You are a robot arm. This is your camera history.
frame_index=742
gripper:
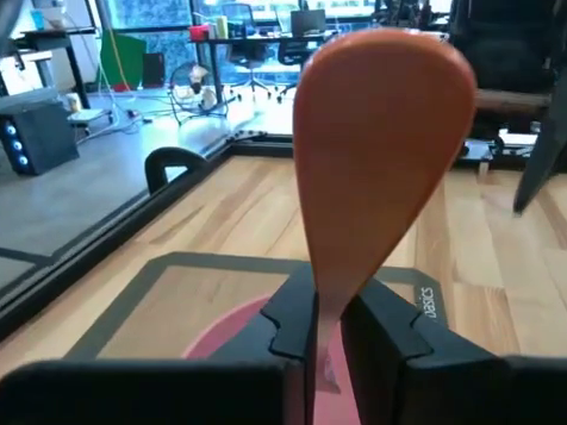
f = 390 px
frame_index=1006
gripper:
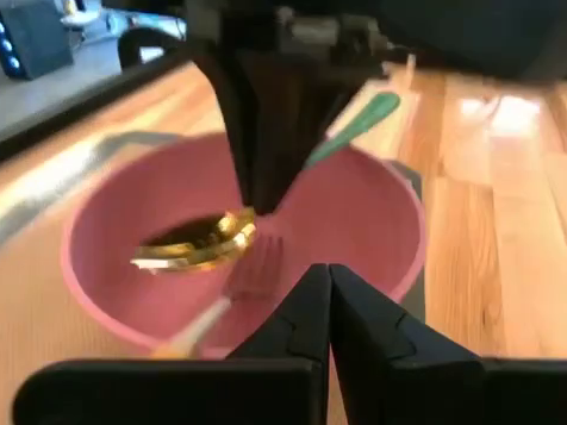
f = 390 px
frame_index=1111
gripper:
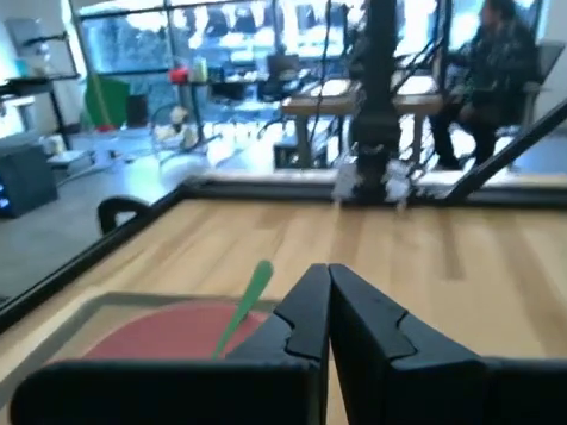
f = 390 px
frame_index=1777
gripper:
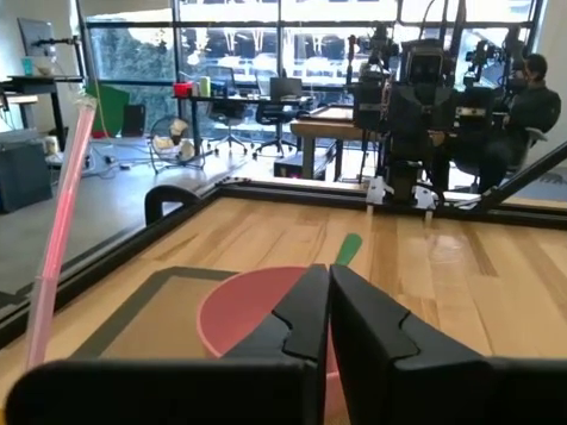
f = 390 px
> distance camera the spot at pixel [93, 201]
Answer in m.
3.44 metres
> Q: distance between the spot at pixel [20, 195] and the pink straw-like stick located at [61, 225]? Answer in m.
3.71 metres
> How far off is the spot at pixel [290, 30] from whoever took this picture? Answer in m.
4.14 metres
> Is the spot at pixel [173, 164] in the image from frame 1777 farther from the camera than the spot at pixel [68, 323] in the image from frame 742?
yes
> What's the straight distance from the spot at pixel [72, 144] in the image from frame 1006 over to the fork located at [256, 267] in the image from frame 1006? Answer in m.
0.27 metres
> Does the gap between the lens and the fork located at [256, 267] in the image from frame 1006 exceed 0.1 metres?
yes
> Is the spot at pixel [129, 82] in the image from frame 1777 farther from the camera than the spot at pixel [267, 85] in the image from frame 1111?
yes
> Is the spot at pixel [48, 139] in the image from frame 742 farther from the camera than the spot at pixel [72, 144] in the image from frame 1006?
yes
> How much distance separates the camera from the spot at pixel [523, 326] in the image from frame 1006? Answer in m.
0.20 metres
